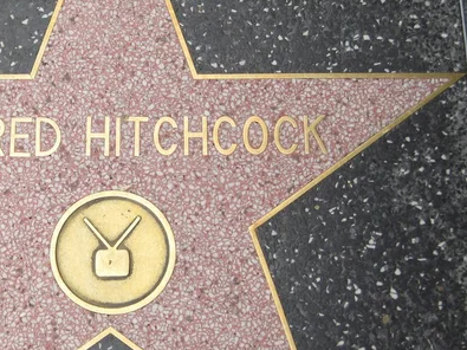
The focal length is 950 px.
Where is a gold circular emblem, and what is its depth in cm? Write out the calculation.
Position in the image: (112, 252)
Opposite edges: (52, 265), (174, 239)
Apparent span = sqrt((174 - 52)^2 + (265 - 239)^2) = 125 px
Real span: about 15.5 cm
Distance from the camera = focal length * real span / apparent span = 950 * 15.5 / 125 = 117.8 cm
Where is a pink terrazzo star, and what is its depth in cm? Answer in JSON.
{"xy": [189, 192], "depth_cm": 119.3}
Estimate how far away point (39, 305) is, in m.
1.176
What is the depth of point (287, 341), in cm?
115.5
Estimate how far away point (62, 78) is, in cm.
122.3
